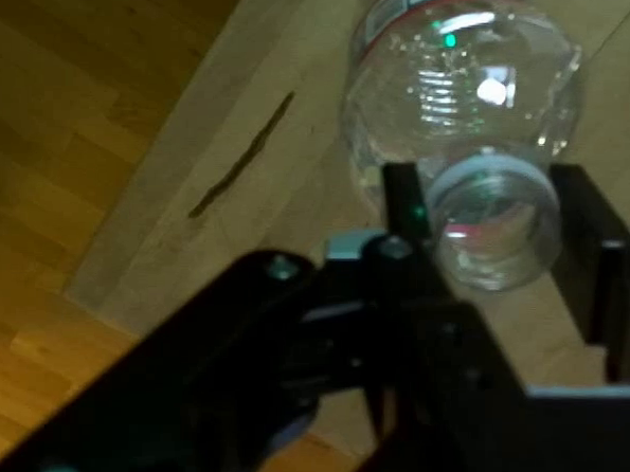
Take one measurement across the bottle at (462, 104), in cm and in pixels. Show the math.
Actual span ≈ 5.5 cm
Opposite edges: (345, 89), (575, 119)
Apparent span = √((575 − 345)² + (119 − 89)²) = 232 px
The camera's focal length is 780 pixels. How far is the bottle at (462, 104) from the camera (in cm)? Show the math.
Distance from the camera = focal length × actual span ÷ apparent span = 780 × 5.5 ÷ 232 = 18.5 cm
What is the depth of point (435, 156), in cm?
17.0
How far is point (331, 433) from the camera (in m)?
0.42
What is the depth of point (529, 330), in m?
0.39
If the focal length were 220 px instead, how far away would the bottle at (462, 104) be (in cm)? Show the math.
Distance from the camera = focal length × actual span ÷ apparent span = 220 × 5.5 ÷ 232 = 5.2 cm
